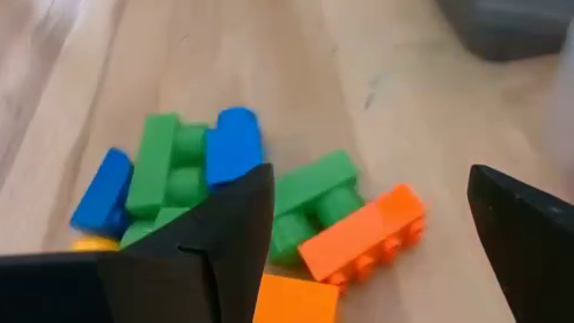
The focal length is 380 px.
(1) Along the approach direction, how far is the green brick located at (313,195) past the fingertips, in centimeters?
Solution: around 7.1 centimeters
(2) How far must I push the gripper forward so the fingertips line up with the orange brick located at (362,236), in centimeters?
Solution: around 5.1 centimeters
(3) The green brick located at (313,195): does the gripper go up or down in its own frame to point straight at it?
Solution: down
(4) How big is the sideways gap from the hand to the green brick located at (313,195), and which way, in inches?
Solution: left by 1.0 inches
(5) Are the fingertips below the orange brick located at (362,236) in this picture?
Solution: no
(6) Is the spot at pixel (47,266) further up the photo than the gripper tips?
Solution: no
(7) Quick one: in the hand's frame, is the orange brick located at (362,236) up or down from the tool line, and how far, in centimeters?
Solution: down by 6.0 centimeters
